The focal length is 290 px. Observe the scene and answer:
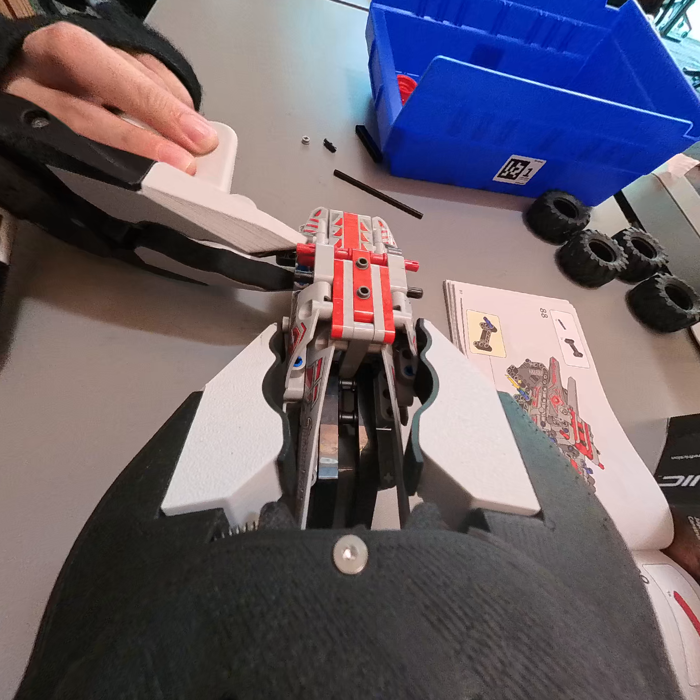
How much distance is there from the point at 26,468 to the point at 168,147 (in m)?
0.17

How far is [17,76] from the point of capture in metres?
0.12

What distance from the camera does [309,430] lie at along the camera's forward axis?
0.11 metres

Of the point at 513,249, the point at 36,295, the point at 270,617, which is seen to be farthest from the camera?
the point at 513,249

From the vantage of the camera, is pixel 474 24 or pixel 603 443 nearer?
pixel 603 443

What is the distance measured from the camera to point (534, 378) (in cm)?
22.8

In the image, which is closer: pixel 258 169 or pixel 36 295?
pixel 36 295

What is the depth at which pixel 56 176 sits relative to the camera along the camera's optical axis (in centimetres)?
12.2

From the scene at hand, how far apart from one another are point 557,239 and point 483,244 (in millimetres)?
88

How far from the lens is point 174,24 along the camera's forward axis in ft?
1.10

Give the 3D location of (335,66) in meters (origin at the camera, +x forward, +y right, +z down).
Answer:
(0.371, -0.018, -0.358)

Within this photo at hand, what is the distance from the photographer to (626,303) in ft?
0.96

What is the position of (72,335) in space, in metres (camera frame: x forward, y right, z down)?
(0.175, -0.165, -0.008)

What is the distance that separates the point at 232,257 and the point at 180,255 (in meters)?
0.03

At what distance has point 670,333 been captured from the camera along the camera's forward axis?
288 mm

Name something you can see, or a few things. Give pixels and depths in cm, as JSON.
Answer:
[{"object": "blue bin", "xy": [530, 125], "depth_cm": 25.3}, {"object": "grey table", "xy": [113, 378], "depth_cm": 17.0}, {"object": "thin black axle", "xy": [378, 195], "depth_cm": 28.1}, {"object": "open instruction booklet", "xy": [530, 341], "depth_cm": 24.5}]

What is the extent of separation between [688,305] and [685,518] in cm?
20.8

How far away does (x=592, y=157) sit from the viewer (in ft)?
0.94
